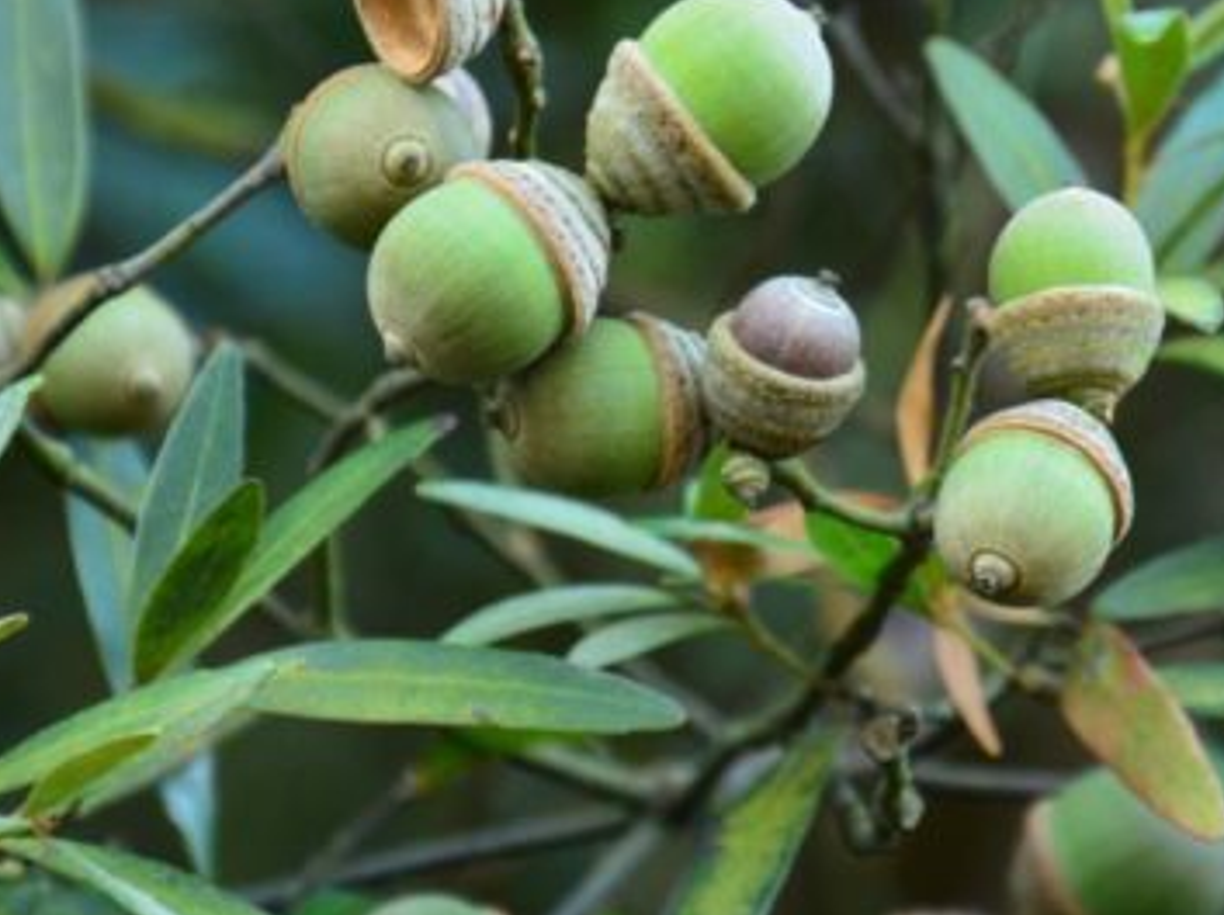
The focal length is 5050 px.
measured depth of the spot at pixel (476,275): 36 cm
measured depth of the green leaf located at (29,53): 46 cm
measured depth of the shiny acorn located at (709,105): 37 cm
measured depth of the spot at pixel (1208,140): 45 cm
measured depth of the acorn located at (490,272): 36 cm
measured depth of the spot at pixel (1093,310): 37 cm
